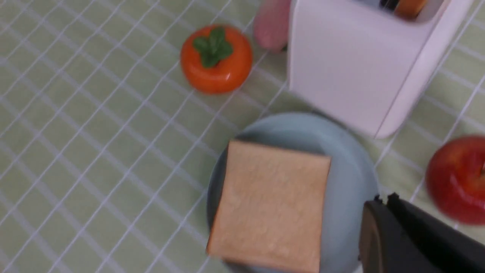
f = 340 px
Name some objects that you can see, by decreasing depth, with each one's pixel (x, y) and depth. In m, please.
1. pink object: [271, 21], 0.405 m
2. blue-gray plate: [352, 181], 0.389 m
3. bread slice: [269, 213], 0.361 m
4. red apple: [455, 176], 0.316 m
5. white toaster: [365, 67], 0.298 m

